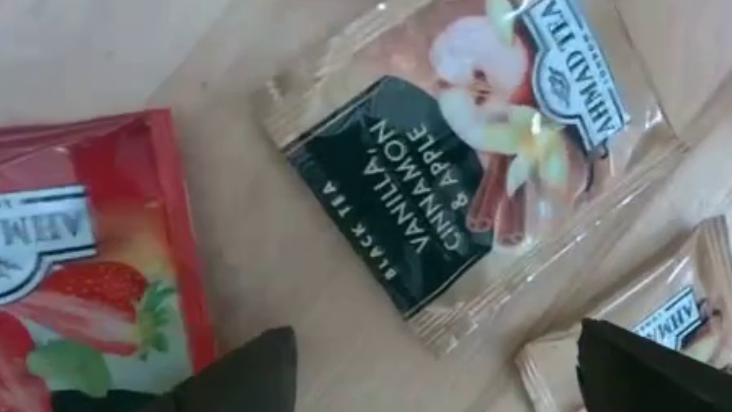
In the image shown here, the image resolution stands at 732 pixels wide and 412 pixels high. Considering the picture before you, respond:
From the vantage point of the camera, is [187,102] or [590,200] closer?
[187,102]

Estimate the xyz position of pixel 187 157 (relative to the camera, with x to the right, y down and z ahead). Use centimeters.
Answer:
(-3.1, -0.8, 9.3)

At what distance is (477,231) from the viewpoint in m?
0.108

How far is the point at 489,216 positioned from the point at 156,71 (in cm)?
6.7

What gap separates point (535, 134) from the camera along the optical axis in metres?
0.106

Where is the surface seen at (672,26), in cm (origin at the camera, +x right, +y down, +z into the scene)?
(6.5, -3.8, 11.2)

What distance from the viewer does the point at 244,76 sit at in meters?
0.094

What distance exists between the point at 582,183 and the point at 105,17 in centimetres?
9.5

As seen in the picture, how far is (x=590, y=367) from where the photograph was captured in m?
0.094

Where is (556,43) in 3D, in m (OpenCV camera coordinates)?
(0.037, -0.031, 0.103)

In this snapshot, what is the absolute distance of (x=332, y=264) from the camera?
4.06 inches

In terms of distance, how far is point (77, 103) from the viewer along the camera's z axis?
8.8 cm

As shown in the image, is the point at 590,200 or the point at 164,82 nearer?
the point at 164,82

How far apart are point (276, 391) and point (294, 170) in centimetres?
3.9

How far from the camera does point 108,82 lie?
89mm

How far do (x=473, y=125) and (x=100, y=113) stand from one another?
0.066 metres

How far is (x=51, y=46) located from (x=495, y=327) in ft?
0.322

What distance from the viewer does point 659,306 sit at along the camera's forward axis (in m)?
0.122

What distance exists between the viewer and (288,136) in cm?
9.7

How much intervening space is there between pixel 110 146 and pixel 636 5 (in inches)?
4.09
